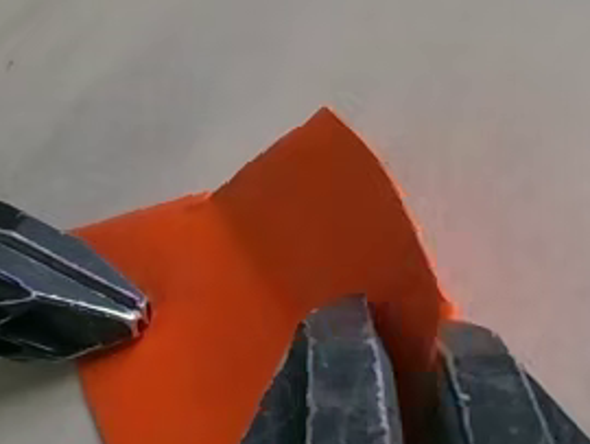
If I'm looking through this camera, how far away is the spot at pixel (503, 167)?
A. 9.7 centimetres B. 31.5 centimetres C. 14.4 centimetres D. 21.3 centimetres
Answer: C. 14.4 centimetres
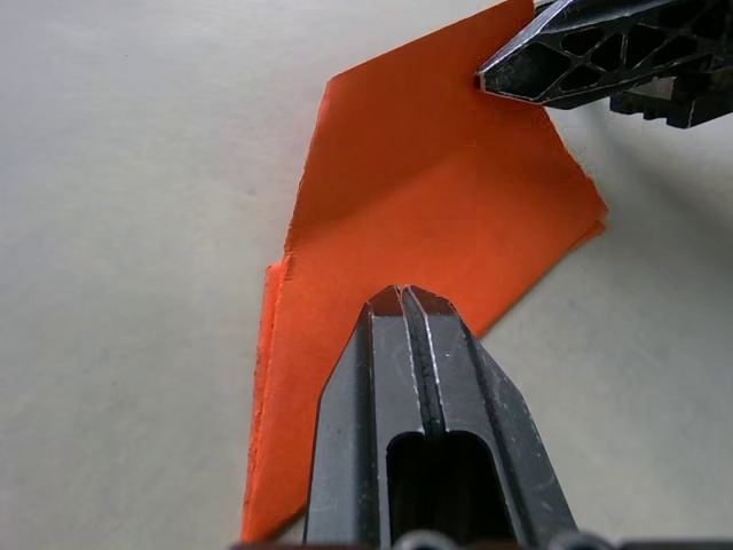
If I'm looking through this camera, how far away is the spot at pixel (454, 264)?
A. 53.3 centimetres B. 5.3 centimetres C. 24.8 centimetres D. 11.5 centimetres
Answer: D. 11.5 centimetres
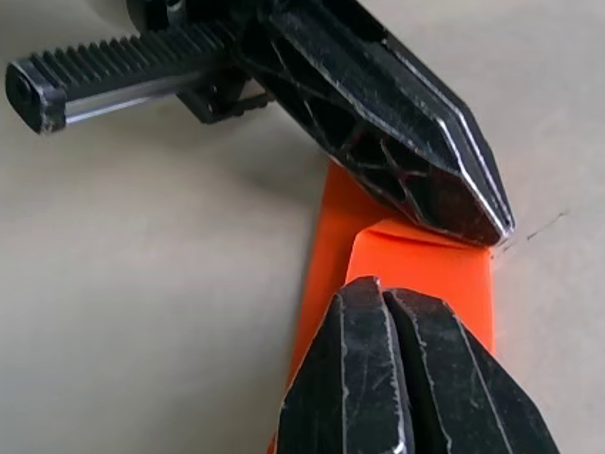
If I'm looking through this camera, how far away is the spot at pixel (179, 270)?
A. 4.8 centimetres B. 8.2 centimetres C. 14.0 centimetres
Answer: C. 14.0 centimetres
